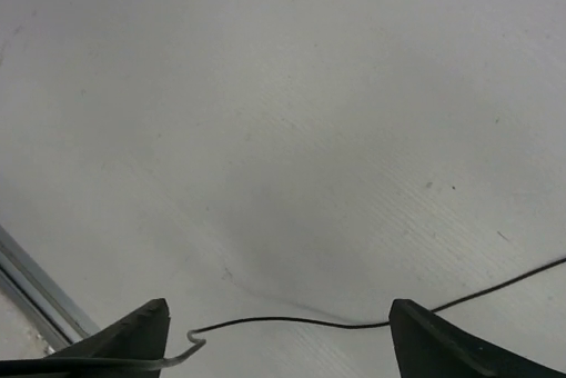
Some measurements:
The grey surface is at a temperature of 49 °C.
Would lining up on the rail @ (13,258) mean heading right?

No.

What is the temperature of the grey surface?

The grey surface is at 49 °C.

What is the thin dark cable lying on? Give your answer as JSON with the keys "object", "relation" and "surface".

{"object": "thin dark cable", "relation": "on", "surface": "pale grey surface"}

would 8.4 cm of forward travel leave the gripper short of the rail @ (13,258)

Yes.

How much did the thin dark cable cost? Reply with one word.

Unknown

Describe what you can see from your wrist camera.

I'm looking at a mostly bare, pale grey surface with a few small dark specks and faint marks. A thin dark cable runs across the lower part of the view, near my two black gripper fingers. A metal rail or edge strip shows in the lower left corner.

